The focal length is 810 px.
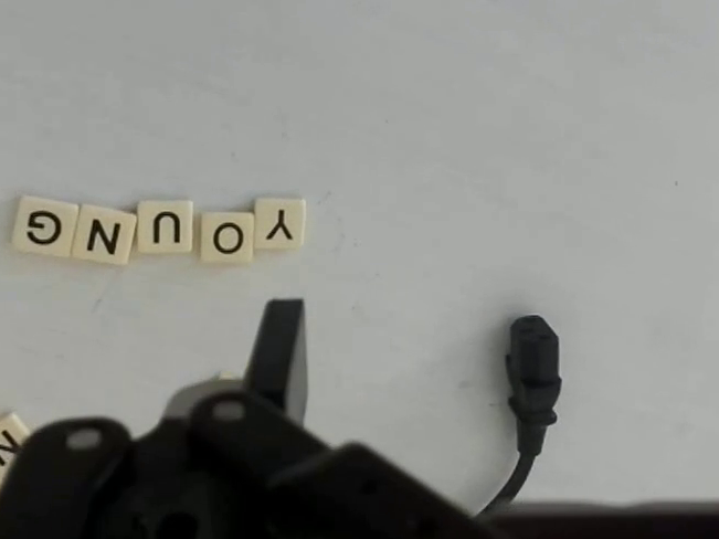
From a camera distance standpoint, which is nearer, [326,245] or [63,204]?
[63,204]

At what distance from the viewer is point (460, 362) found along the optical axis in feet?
1.121

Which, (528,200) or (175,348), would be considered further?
(528,200)

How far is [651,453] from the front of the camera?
1.287 ft

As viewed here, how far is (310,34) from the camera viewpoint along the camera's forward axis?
0.280 meters

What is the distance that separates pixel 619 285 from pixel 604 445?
8.0 cm

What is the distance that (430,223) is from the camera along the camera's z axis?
0.317 metres

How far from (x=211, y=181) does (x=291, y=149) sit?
3.0 centimetres

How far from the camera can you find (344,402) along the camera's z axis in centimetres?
33.0

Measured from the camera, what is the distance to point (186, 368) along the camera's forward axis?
30.4 centimetres

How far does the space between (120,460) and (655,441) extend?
33.8 cm

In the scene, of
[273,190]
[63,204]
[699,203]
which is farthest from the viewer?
[699,203]

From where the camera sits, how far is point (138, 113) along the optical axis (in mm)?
271

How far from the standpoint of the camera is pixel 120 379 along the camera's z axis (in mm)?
298

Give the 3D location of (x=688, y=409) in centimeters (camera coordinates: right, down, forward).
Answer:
(15.8, 6.7, 39.1)

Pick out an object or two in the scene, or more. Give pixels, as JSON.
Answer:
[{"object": "black cable plug", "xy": [535, 365]}]

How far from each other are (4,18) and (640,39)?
23.3cm

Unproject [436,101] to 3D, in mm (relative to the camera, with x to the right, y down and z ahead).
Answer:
(29, -64, 302)
